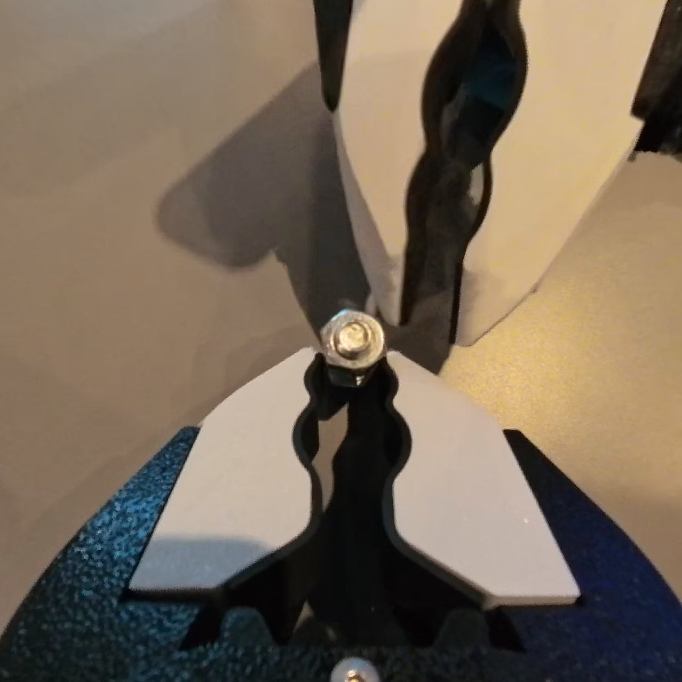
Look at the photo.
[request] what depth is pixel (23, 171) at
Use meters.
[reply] About 0.180m.
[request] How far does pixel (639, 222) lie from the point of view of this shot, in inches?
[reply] Around 6.5in.
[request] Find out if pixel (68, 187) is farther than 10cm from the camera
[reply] yes
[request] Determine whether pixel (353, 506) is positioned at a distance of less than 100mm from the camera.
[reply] no
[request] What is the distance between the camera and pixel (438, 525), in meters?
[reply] Roughly 0.070m from the viewpoint.
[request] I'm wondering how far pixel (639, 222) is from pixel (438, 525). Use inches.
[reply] Somewhere around 6.1in.
